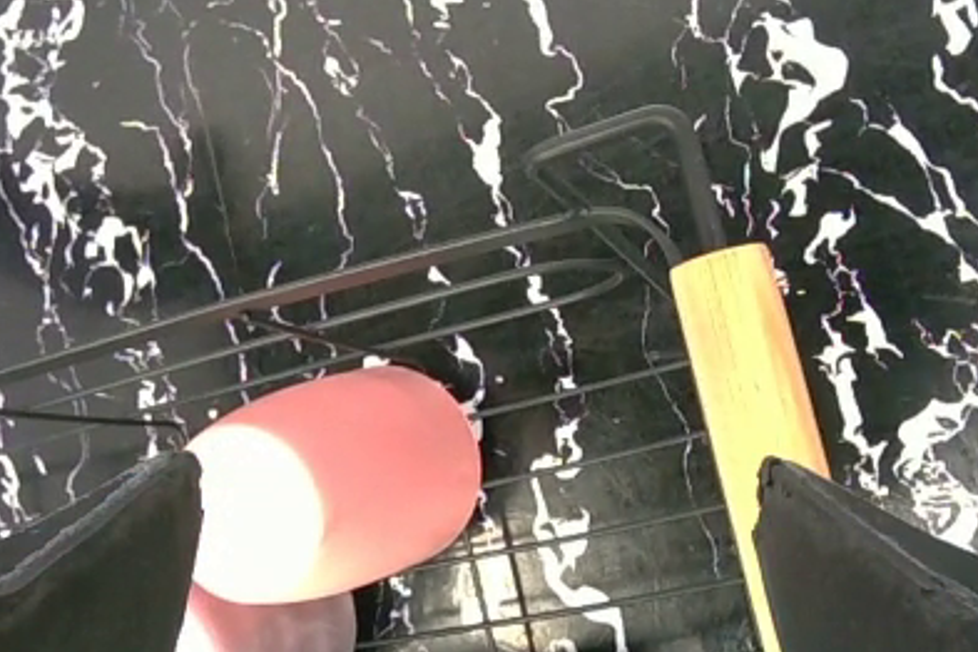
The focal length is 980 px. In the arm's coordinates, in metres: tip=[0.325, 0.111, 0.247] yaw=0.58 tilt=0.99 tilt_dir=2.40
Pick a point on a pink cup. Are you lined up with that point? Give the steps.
Pink cup: pixel (342, 479)
Where the gripper would land if it went straight down: (701, 450)
Gap right in the picture: about -0.083 m
Gap up in the picture: about -0.005 m
Picture right, in the arm's axes = (cos(yaw), sin(yaw)) = (cos(0.58), sin(0.58)) = (0.836, 0.548)
Picture up, in the arm's axes = (-sin(yaw), cos(yaw)) = (-0.548, 0.836)
Move = gap right * picture right + gap up * picture up = -0.083 * (0.836, 0.548) + (-0.005) * (-0.548, 0.836) = (-0.067, -0.050) m
Goal = tip + move = (0.325, 0.111) + (-0.067, -0.050) = (0.258, 0.061) m
Distance to move = sqrt((-0.067)^2 + (-0.050)^2) = 0.084 m
Lined up (within 0.02 m)? 0.084 >= 0.02, so no
